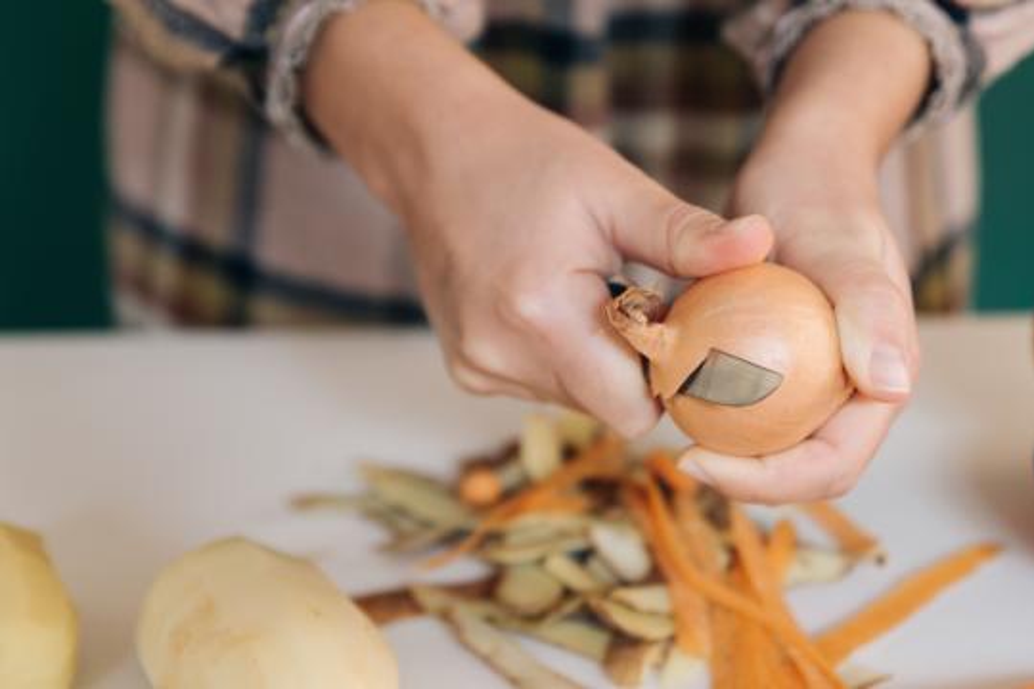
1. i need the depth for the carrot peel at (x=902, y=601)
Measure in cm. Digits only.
86
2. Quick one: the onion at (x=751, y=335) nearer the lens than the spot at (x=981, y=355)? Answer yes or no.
Yes
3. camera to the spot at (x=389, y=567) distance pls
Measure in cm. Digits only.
89
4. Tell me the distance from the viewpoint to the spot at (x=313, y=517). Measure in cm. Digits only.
93
